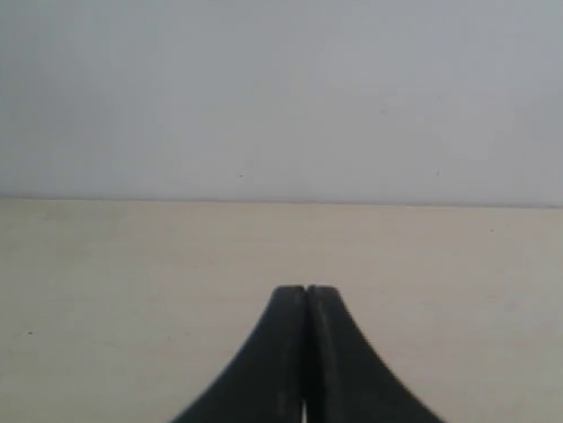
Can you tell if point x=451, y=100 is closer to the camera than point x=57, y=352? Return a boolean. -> false
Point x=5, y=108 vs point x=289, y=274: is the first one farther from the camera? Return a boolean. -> true
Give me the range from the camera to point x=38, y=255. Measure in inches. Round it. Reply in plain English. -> Close to 23in.
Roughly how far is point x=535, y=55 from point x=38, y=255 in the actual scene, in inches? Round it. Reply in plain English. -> It comes to 23in.
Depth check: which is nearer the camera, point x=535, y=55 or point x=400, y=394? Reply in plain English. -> Point x=400, y=394 sits closer.
